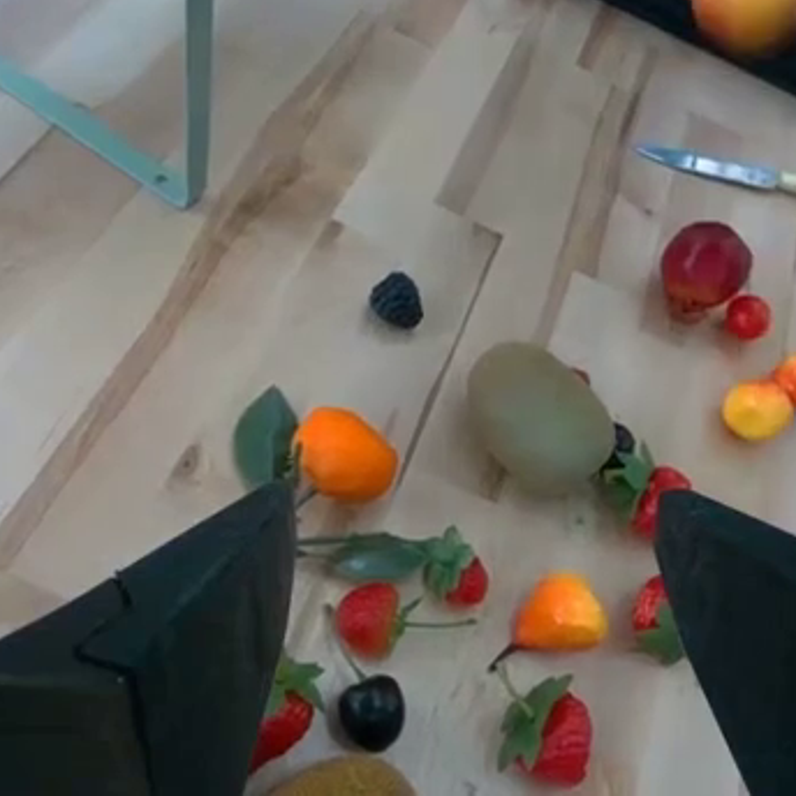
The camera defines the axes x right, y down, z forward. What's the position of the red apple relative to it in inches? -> (6.3, -2.8, 15.8)
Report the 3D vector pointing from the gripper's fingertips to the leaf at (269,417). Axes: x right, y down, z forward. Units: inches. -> (-2.8, -0.2, 8.4)
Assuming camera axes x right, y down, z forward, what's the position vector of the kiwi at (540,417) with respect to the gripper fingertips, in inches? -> (1.8, -0.2, 8.2)
